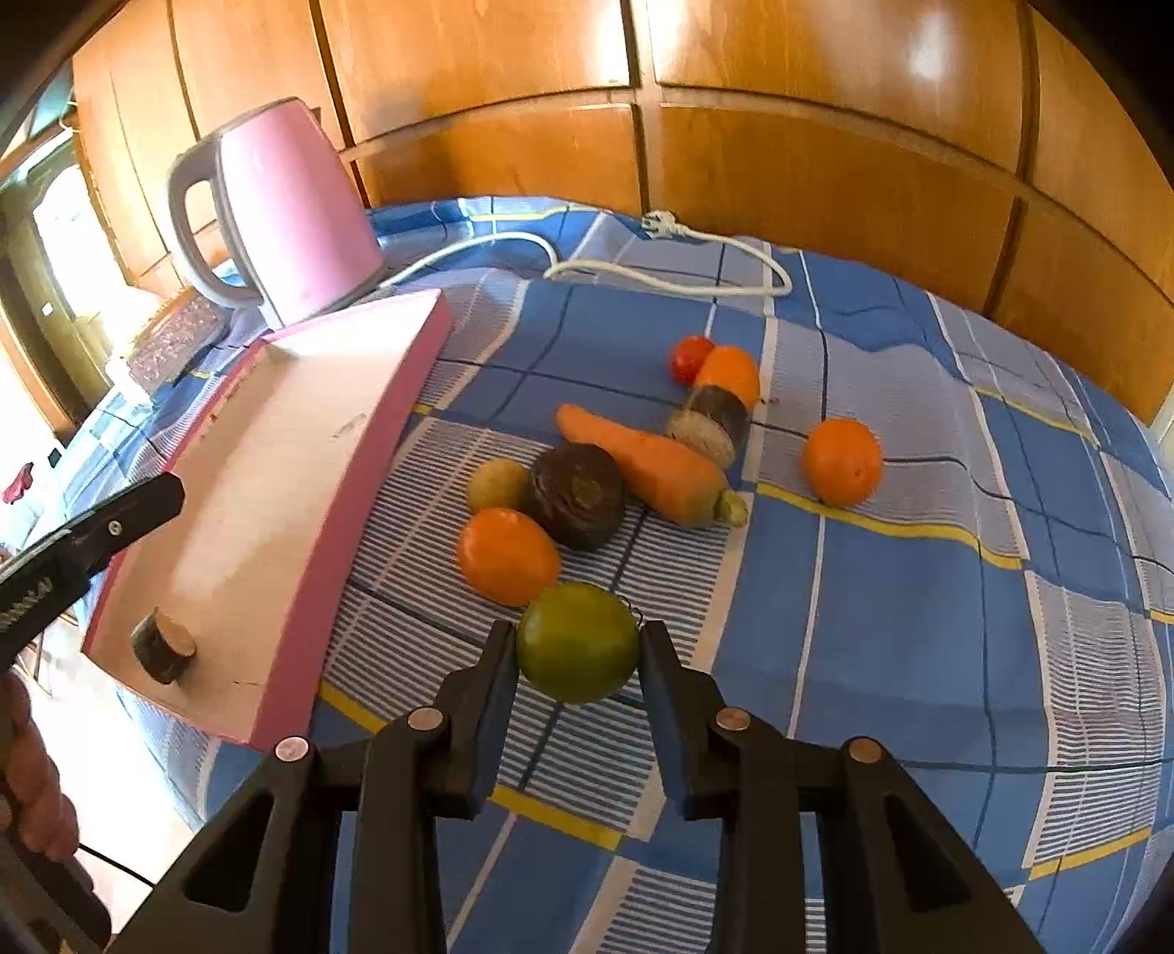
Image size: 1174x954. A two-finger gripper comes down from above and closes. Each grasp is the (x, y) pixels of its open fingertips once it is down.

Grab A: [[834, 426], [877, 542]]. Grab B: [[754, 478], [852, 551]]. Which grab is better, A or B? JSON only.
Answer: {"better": "A", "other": "misses"}

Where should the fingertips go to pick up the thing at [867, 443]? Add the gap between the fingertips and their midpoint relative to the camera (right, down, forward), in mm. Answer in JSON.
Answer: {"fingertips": [[780, 448], [890, 509]], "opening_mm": 60, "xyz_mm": [117, -16, 181]}

